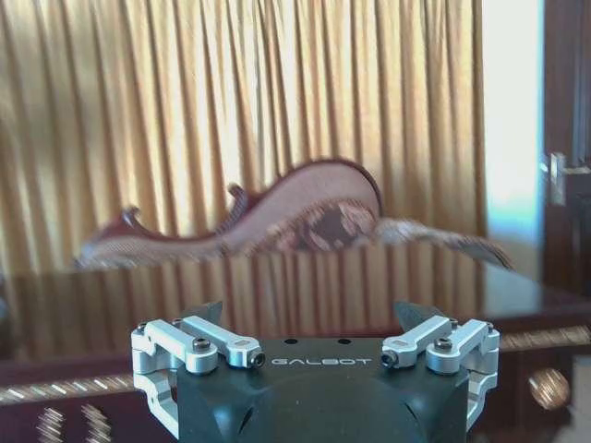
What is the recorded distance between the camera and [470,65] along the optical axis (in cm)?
255.8

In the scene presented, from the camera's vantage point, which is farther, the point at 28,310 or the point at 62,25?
the point at 62,25

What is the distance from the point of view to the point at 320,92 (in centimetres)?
252.2

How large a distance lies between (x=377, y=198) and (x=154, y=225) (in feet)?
4.937

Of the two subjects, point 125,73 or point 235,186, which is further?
point 125,73

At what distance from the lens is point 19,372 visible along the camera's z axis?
0.371m

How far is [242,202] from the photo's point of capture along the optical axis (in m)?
2.009

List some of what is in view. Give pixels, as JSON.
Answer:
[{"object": "tabletop", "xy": [277, 286]}]

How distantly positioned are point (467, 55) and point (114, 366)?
2941 millimetres

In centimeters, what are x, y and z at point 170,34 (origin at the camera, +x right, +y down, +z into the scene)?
(-79.8, -125.0, 236.3)

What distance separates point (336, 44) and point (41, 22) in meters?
1.919

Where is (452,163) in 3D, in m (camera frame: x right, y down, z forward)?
(1.186, -0.445, 2.652)

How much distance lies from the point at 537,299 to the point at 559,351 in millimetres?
61

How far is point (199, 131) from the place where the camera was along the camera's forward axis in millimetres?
2445

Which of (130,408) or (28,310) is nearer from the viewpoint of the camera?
(130,408)

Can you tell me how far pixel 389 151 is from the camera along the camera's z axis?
260.1cm

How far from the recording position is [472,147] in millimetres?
2615

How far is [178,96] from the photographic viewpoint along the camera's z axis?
240.7 cm
